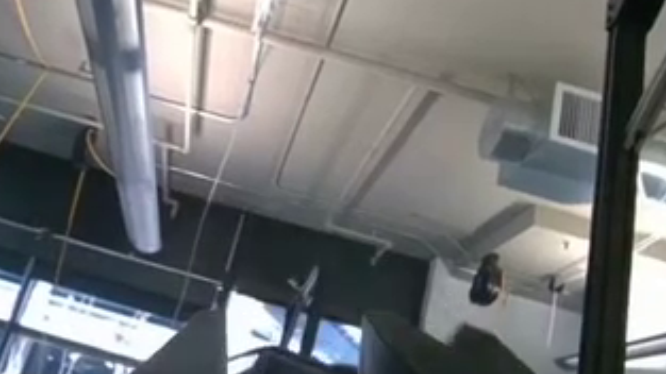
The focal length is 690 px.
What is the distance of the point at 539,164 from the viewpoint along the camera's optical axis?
9.068 ft

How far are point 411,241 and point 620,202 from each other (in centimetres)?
317.7

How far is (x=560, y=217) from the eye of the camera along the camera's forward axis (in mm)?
3382

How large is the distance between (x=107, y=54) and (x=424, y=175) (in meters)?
1.70

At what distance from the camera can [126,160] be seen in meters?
2.83

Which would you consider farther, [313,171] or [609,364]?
[313,171]

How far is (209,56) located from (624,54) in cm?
223.5

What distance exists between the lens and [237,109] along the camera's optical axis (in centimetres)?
316.7

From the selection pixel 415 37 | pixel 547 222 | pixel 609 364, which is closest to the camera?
pixel 609 364

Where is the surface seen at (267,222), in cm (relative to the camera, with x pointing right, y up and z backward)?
(-39.3, -20.6, -400.6)

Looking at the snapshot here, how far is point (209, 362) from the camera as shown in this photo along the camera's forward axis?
84mm

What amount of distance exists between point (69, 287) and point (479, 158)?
2.25 m

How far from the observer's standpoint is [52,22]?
9.336 feet

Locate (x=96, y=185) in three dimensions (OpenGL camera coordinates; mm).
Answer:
(-1378, 8, -3883)

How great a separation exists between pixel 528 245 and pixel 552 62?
4.267ft

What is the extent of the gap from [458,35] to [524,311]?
6.841 feet

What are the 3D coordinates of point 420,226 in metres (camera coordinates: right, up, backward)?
(0.456, -0.216, -3.798)

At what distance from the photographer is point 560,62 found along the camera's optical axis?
261.1cm

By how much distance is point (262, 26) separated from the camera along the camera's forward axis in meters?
2.66

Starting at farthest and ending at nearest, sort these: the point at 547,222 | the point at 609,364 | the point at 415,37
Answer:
the point at 547,222 > the point at 415,37 > the point at 609,364

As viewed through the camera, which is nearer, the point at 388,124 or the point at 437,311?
the point at 388,124

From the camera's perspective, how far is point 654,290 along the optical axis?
143.72 inches

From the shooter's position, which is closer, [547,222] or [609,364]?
[609,364]
